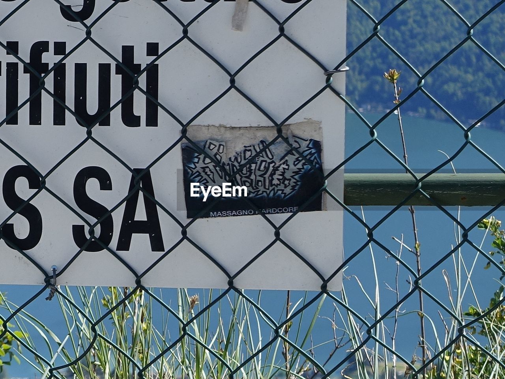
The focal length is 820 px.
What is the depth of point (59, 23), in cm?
57.5
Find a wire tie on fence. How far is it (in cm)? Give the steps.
Position in the image: (52, 284)
Edges: (50, 300), (55, 265)
Apparent size = sqrt((55 - 50)^2 + (300 - 265)^2) = 35 px
True size ≈ 2.5 cm
Distance from the camera = focal length * true size / apparent size = 820 * 2.5 / 35 = 58.6 cm
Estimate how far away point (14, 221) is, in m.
0.59
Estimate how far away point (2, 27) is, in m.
0.58
